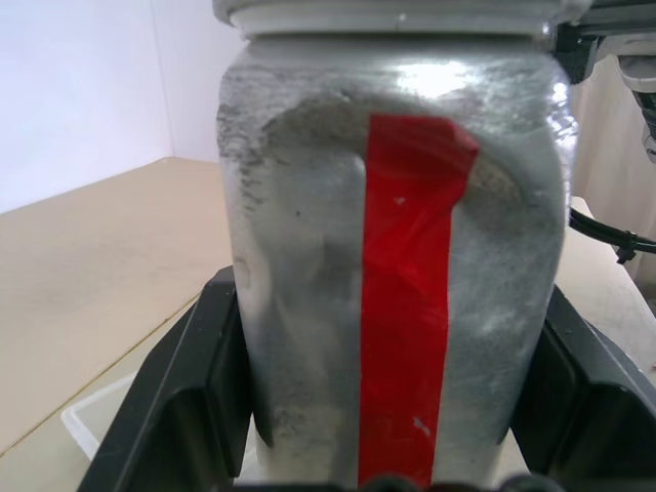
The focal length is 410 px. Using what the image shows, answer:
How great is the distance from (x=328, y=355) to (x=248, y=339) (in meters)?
0.014

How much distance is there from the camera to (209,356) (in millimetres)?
60

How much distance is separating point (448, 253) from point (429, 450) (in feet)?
0.110

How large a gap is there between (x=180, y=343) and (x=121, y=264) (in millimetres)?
407

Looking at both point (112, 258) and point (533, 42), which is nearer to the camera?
point (533, 42)

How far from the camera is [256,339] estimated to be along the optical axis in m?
0.063

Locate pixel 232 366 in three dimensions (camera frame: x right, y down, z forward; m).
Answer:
(-0.015, 0.019, 0.064)

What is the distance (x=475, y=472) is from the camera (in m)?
0.069

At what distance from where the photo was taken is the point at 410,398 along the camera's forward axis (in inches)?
2.38

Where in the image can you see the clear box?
(97,425)

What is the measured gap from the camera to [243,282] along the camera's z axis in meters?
0.061

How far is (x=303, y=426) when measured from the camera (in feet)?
0.218

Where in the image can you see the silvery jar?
[306,256]

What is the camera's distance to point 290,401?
6.5 cm

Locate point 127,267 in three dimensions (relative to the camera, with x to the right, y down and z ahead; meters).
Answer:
(-0.208, 0.020, 0.417)

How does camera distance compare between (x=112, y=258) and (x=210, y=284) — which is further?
(x=112, y=258)

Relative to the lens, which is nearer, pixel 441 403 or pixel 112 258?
pixel 441 403

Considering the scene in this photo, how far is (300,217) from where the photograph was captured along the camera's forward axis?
57mm

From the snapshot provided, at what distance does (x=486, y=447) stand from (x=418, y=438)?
0.047ft
